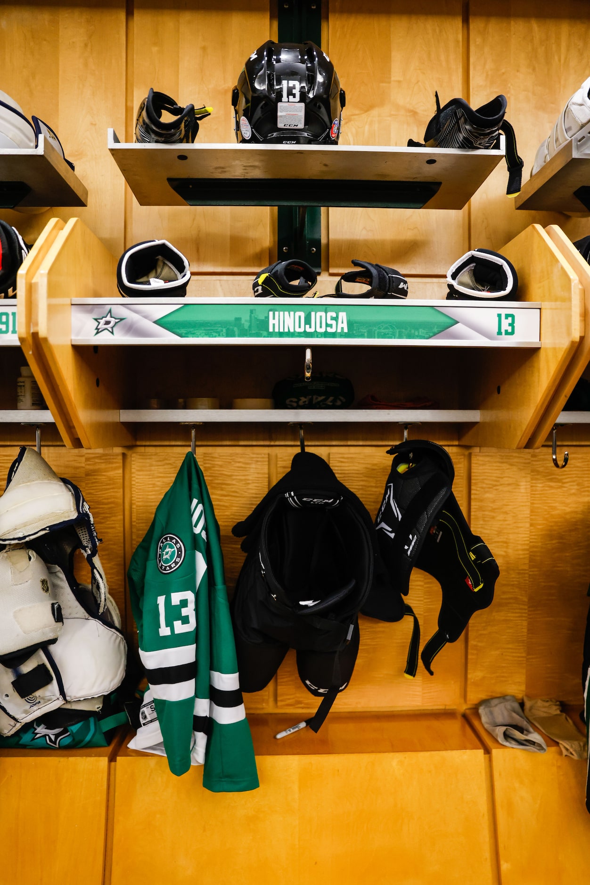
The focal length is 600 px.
[request] Is the black hockey helmet at pixel (288,96) more than 1ft wide, edge to edge?
[reply] no
